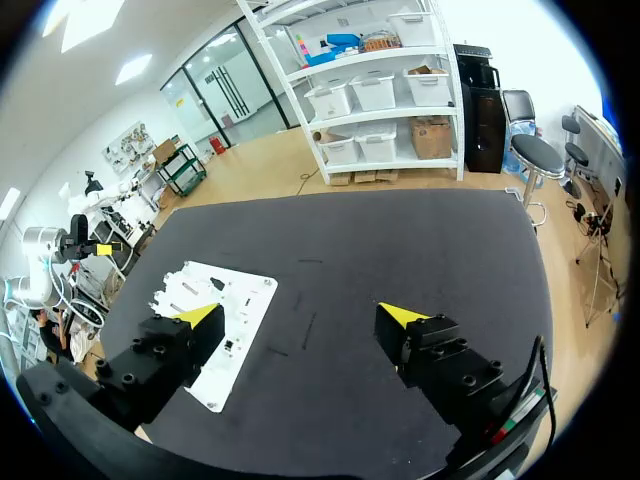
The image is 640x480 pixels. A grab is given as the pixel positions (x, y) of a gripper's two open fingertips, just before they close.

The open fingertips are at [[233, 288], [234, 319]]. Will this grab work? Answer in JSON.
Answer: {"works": false, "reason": "misses"}

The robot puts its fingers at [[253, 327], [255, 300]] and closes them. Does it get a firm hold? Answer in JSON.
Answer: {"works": false, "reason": "finger_hits_object"}

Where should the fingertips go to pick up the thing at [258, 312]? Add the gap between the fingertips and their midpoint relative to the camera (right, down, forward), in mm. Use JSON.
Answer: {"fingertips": [[242, 305], [273, 307]], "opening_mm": 65, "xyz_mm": [-84, 118, 324]}

